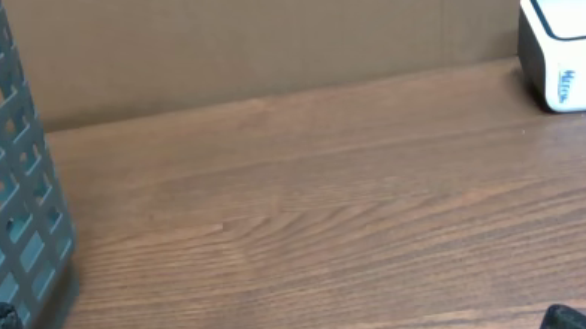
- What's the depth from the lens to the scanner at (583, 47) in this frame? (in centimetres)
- Looks like 44.6 centimetres.
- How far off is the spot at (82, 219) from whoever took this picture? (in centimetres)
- Approximately 45.1 centimetres.
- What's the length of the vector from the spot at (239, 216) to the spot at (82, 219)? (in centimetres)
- I'd say 15.8 centimetres.
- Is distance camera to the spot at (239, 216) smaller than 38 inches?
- yes
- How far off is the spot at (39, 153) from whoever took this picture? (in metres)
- Maybe 0.324 metres.
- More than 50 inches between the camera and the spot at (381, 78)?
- no
